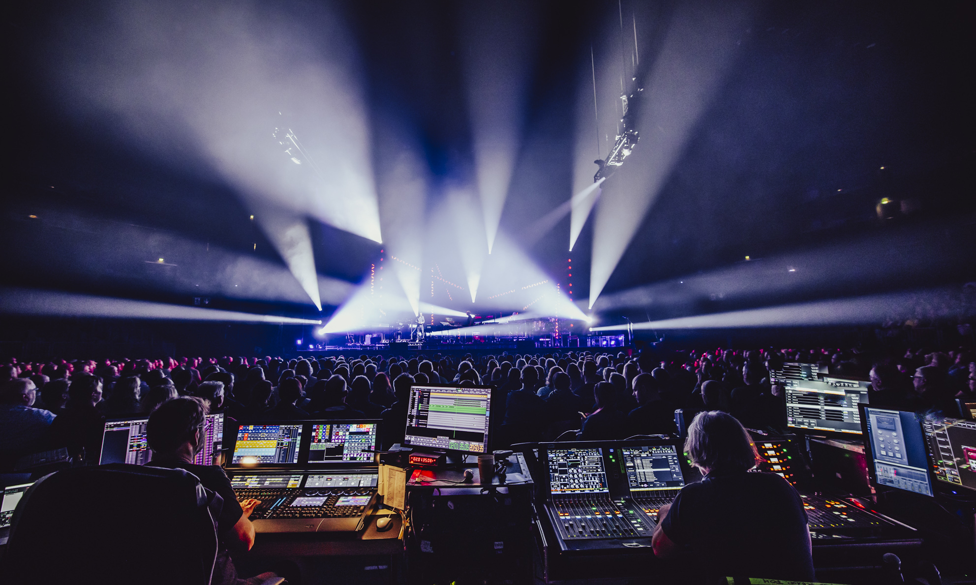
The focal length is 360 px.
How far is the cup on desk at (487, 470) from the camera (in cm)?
213.1
